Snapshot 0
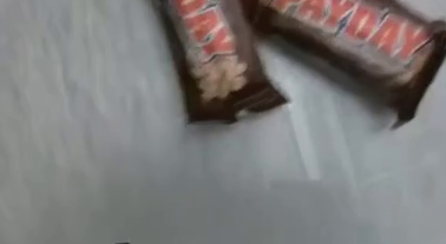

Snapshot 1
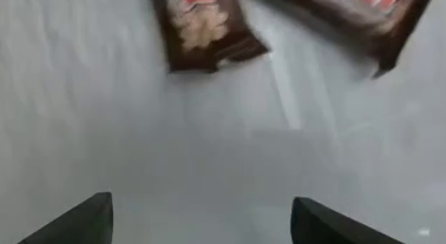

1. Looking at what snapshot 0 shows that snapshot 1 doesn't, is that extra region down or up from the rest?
Up
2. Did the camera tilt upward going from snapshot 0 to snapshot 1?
No
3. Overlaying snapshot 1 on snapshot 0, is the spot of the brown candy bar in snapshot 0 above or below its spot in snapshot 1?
Below
